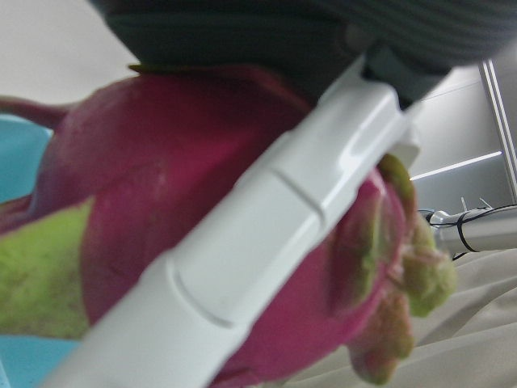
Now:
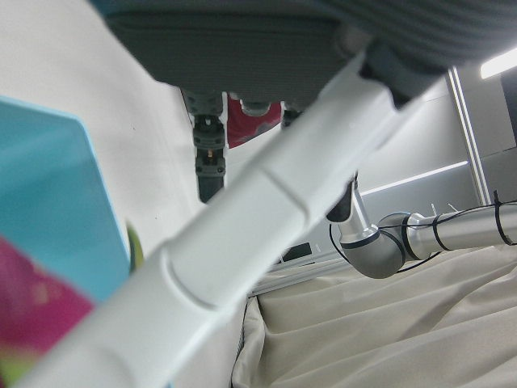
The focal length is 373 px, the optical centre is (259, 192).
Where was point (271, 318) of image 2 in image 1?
hidden
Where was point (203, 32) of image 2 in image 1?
on the gripper
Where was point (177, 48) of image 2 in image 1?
on the gripper
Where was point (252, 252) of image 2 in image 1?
moved
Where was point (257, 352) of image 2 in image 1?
hidden
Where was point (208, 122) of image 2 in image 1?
moved
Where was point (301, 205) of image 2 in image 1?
moved
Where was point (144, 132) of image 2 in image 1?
hidden
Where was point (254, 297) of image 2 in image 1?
hidden
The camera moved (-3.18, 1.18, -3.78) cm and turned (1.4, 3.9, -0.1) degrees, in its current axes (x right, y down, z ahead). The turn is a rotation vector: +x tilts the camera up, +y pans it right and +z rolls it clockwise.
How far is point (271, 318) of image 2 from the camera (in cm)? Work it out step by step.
Match in image 1: hidden, so can't triangulate
Depth ≈ 117.0 cm
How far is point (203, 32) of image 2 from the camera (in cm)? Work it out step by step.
Match in image 1: it moves with the camera, so can't triangulate
Depth ≈ 8.0 cm
